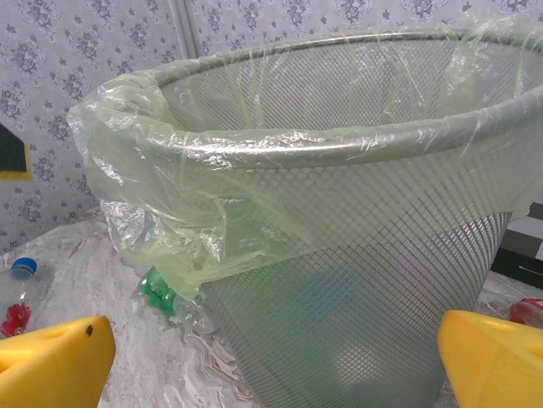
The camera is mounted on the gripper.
Depth to the loose liner at (182, 217), please.
14.5 centimetres
Tell me how far into the scene the spot at pixel (434, 313) sits, measured from the camera.
18.3 centimetres
Along the viewing direction, how far away is the spot at pixel (434, 185)?
11.7 centimetres
how much behind the spot at pixel (160, 219) is the spot at pixel (212, 27)
60.8 centimetres
